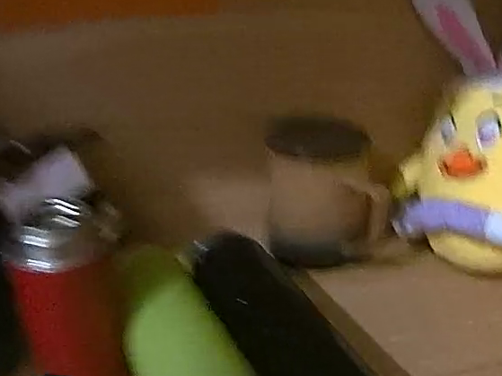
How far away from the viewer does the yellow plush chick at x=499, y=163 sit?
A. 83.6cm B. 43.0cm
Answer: B
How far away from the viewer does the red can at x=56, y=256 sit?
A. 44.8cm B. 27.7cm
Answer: B
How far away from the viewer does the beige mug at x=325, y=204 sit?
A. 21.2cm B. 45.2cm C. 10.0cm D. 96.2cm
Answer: B
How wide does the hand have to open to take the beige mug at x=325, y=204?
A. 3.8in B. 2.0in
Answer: A
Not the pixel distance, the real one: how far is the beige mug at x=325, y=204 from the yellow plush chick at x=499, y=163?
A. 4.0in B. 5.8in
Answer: B
